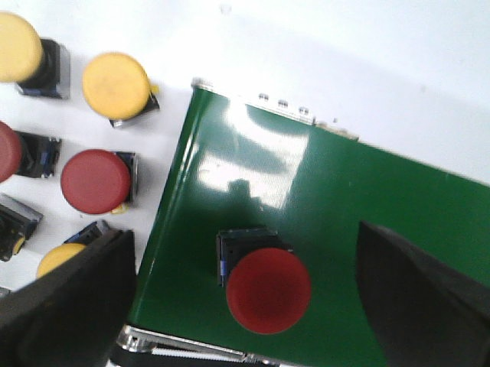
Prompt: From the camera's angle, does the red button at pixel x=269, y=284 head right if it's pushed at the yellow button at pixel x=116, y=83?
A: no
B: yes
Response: A

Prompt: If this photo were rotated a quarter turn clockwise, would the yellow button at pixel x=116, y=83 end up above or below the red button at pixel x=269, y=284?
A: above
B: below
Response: A

